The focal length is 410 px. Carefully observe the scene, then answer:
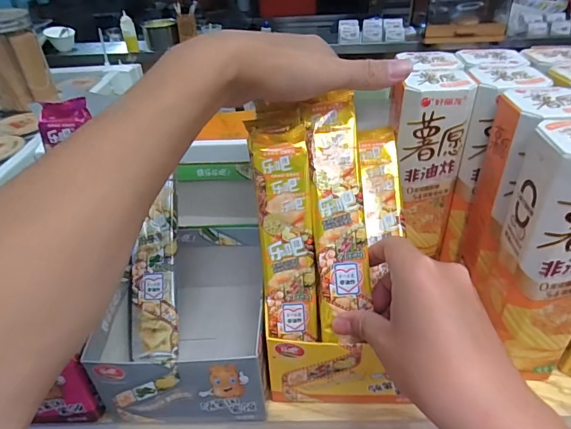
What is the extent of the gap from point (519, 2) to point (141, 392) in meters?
2.668

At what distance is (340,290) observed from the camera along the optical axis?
31.5 cm

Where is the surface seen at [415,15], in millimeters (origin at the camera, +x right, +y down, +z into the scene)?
(718, -1098, 2273)

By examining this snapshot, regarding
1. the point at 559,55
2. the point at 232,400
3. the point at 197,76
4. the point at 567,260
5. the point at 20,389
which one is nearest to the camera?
the point at 20,389

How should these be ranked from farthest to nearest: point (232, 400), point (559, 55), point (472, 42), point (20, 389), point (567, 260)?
point (472, 42) → point (559, 55) → point (232, 400) → point (567, 260) → point (20, 389)

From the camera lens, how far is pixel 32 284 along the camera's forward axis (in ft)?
0.600

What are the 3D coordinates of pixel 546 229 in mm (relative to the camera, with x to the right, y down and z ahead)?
(169, 10, 268)

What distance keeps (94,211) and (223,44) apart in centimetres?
12.8

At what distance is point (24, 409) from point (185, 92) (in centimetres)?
18.0

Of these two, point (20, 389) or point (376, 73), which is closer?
point (20, 389)

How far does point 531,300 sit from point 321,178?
6.95 inches

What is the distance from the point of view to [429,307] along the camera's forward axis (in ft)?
0.769

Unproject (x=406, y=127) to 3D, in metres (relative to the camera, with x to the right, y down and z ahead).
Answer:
(0.107, -0.077, 0.364)

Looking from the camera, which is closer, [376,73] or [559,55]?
[376,73]

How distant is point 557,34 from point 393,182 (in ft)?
7.754

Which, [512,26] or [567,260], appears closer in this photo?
[567,260]

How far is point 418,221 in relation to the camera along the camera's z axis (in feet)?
1.390

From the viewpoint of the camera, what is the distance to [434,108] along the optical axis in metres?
0.350

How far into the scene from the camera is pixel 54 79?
72.8 cm

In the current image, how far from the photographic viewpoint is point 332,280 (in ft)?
1.033

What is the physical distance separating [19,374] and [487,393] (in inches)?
8.60

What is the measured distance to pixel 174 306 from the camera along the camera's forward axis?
38.0cm

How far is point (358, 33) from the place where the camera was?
7.196 feet
